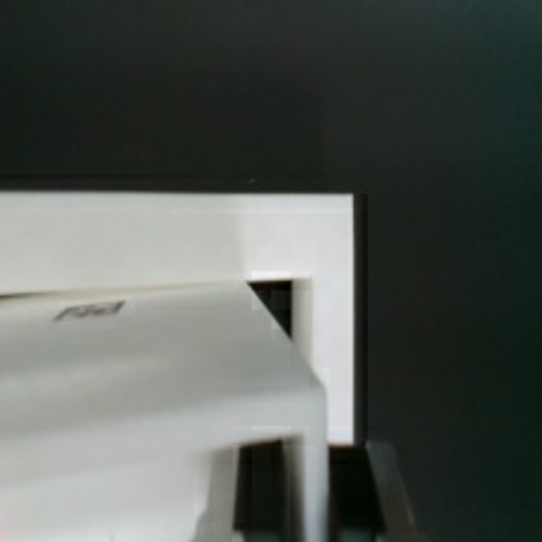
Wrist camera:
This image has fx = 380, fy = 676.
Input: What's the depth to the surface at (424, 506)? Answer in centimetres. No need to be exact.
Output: 22 cm
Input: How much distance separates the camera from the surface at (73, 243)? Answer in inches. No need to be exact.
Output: 6 in
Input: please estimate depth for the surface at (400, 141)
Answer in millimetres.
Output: 211 mm
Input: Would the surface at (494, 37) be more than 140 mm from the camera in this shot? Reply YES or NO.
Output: YES
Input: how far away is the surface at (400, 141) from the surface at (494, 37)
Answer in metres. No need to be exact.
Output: 0.07 m
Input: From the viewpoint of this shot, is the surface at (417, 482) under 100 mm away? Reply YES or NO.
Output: NO
